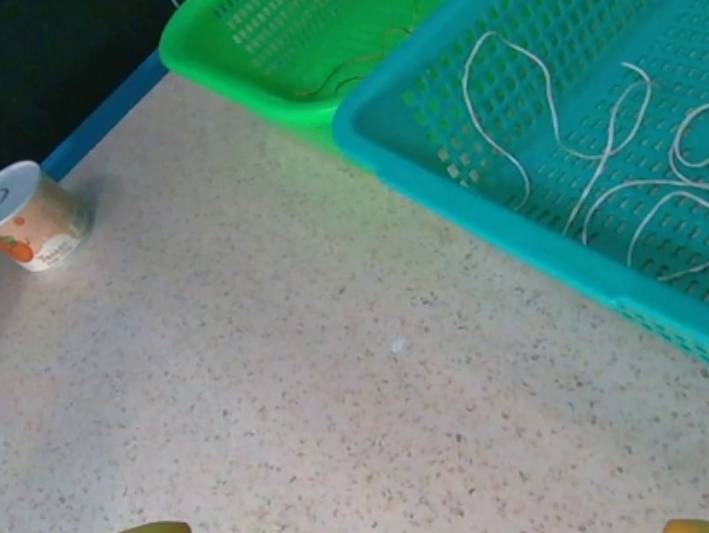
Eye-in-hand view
Tell me the distance from the viewpoint to the point at x=488, y=104. Use cm. A rough figure will do. Spell it out. forty-one centimetres
Give me the depth of the paper cup near x=25, y=215. Use cm. A rough figure will do. Spell it out. fifty-seven centimetres
Is the point at x=604, y=466 nearer to the camera than the point at x=661, y=21, or the other way round? the point at x=604, y=466
If you measured from the camera, would the point at x=536, y=6 or the point at x=659, y=417 be closer? the point at x=659, y=417
Please tell me the depth of the point at x=464, y=120 as seen from the camera. Use cm. A rough figure will do. Spell it out. forty centimetres
Depth to the point at x=184, y=116, please. Use cm. A rough figure will do. Spell it out. sixty-six centimetres
